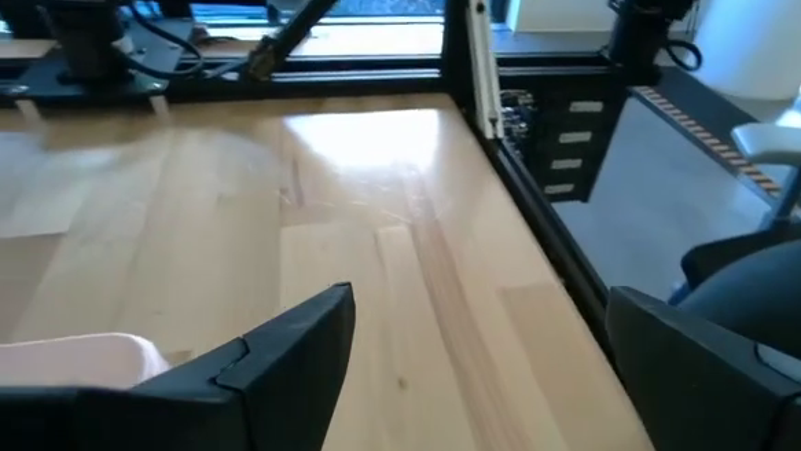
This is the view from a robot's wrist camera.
how far forward must the claw go to be level with the pink slide located at (102,360)
[inches] A rough figure will do. Reply in plain English.
=> Around 4 inches to go.
In the tool frame, what's the up-or-down component of the offset to the pink slide located at (102,360) from the tool axis in inches? A rough figure will do. Reply in plain English.
=> You need 3 inches down.
Which direction and how far sideways to align the fingertips with the pink slide located at (102,360) in inches? A rough figure will do. Reply in plain English.
=> It comes to 7 inches to the left.
